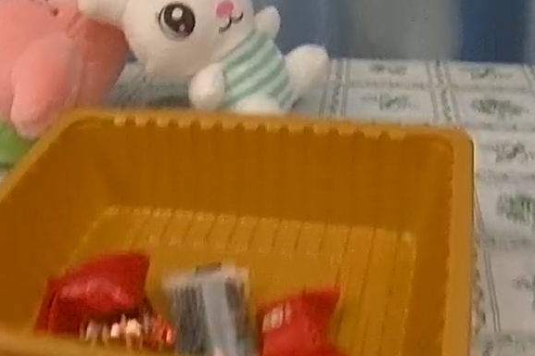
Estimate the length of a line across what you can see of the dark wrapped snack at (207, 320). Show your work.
True span ≈ 4.3 cm
Edges: (172, 327), (254, 312)
Apparent span = √((254 - 172)² + (327 - 312)²) = 83 px
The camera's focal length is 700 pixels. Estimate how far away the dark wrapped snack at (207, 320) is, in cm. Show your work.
Distance from the camera = focal length · true span / apparent span = 700 · 4.3 / 83 = 36.3 cm
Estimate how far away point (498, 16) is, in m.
0.702
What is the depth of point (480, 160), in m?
0.507
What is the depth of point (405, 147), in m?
0.401
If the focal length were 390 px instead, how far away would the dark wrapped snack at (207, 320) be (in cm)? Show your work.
Distance from the camera = focal length · true span / apparent span = 390 · 4.3 / 83 = 20.2 cm
